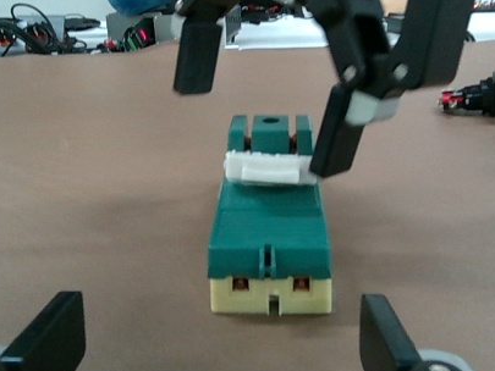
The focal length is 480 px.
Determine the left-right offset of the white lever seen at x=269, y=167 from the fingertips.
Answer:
Close to 0.017 m right.
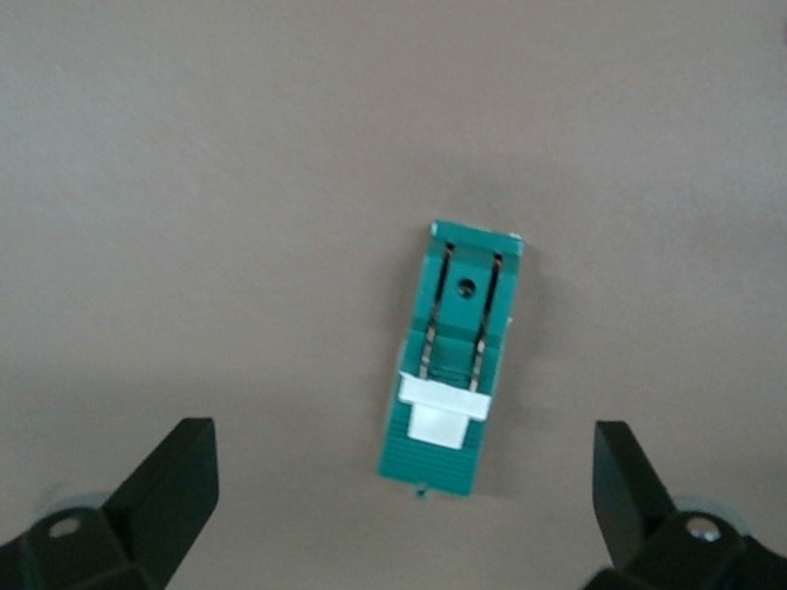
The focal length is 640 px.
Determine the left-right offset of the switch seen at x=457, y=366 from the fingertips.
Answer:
Close to 0.015 m right.
